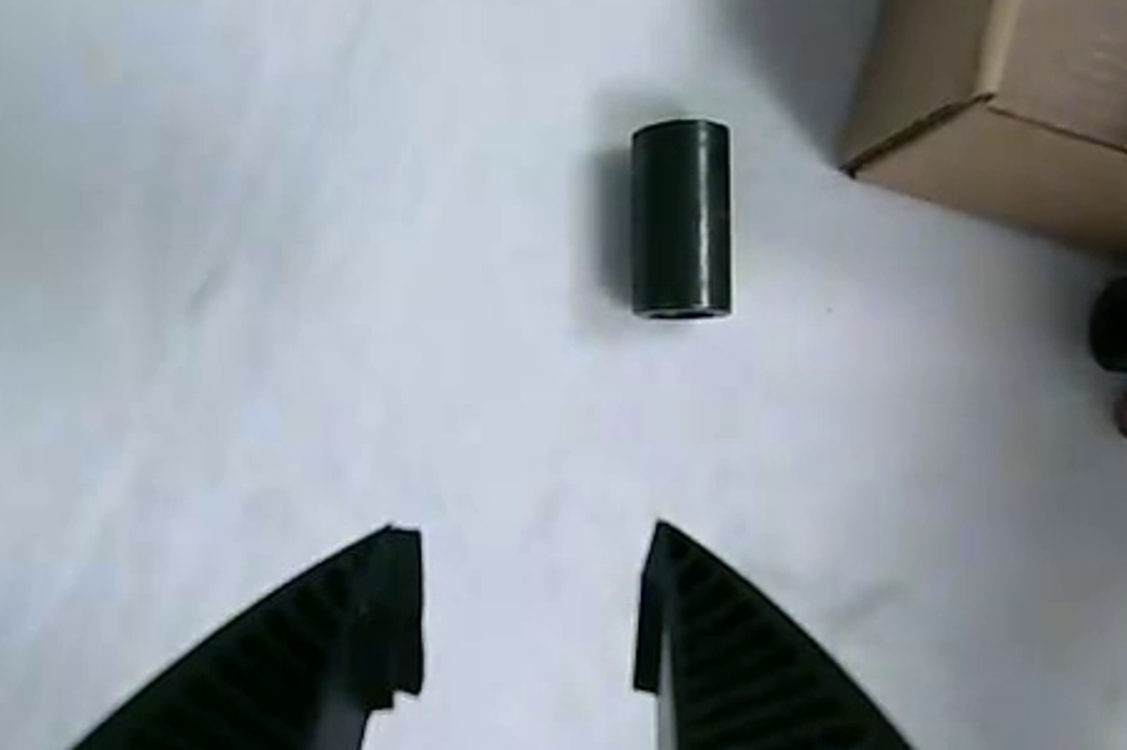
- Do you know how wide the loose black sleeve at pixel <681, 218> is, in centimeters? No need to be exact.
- The estimated width of the loose black sleeve at pixel <681, 218> is 2 cm.
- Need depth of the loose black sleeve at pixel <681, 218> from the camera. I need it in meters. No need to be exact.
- The depth of the loose black sleeve at pixel <681, 218> is 0.21 m.
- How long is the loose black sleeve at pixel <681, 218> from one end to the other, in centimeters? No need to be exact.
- The estimate for the length of the loose black sleeve at pixel <681, 218> is 4 cm.
